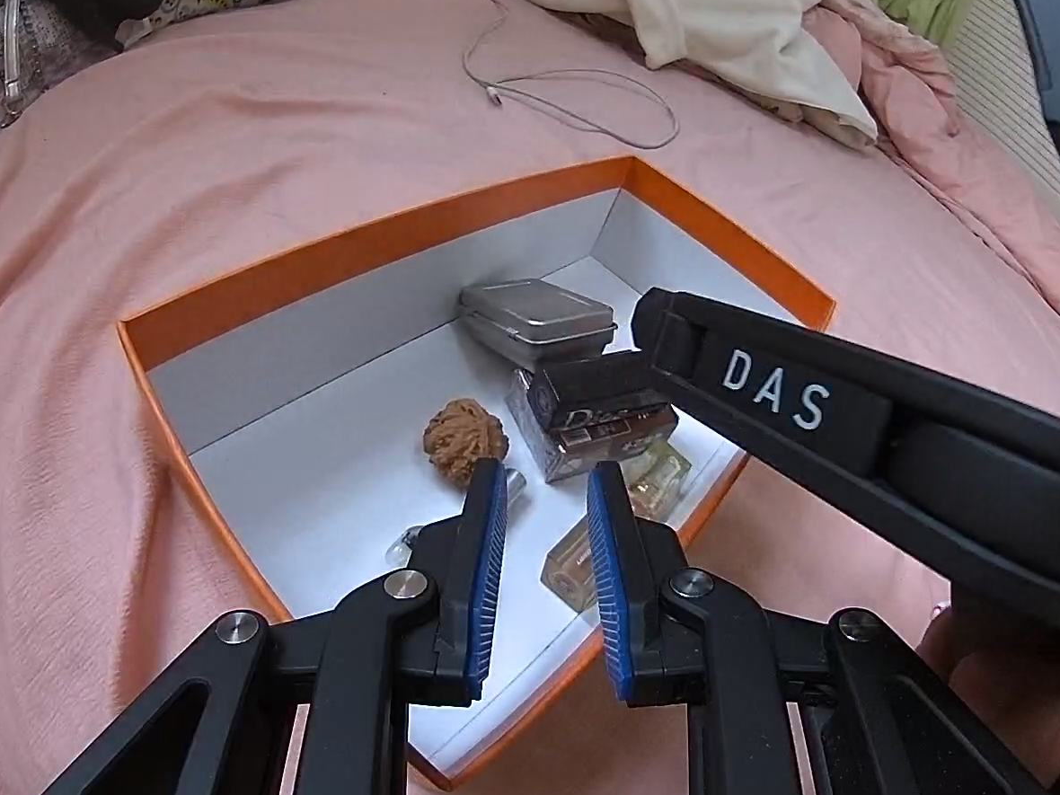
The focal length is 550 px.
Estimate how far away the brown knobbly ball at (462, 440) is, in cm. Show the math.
Real span ≈ 2.6 cm
Opposite edges: (432, 465), (494, 416)
Apparent span = √((494 − 432)² + (465 − 416)²) = 79 px
Distance from the camera = focal length × real span / apparent span = 550 × 2.6 / 79 = 18.1 cm
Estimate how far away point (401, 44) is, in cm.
44.6
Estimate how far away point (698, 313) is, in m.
0.078
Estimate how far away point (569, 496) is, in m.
0.187
